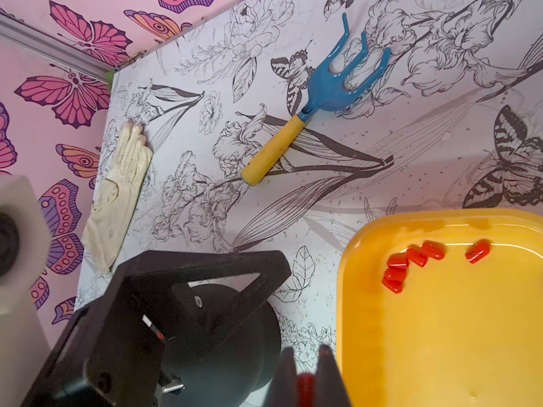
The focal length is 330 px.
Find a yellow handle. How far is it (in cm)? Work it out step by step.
Position in the image: (269, 155)
Edge pixels: (246, 181), (299, 118)
Apparent span = sqrt((299 - 246)**2 + (181 - 118)**2) = 82 px
Real span ~ 9.8 cm
Depth = focal length * real span / apparent span = 330 * 9.8 / 82 = 39.4 cm
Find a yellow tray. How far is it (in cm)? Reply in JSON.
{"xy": [483, 371], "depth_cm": 24.9}
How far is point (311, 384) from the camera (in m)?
0.080
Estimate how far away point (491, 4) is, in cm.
30.1
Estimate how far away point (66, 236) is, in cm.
70.3
